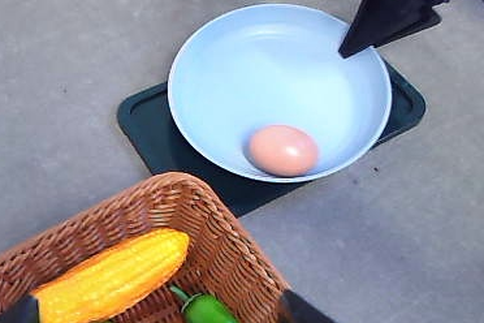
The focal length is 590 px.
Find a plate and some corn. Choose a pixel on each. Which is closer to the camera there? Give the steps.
Plate: pixel (262, 65), depth ≈ 62.6 cm
Corn: pixel (122, 274), depth ≈ 43.8 cm
Comparison: 43.8 < 62.6
Closer: corn
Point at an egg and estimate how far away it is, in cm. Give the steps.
Pixel: (282, 150)
Opposite edges: (247, 151), (318, 151)
Size in the image = 318 − 247 = 71 px
Real size ≈ 6.2 cm
Depth = focal length × real size / size in the image = 590 × 6.2 / 71 = 51.5 cm
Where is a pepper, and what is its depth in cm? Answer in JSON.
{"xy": [210, 319], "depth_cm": 43.0}
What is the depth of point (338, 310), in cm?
48.1
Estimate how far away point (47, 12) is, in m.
0.688
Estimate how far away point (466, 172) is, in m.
0.554
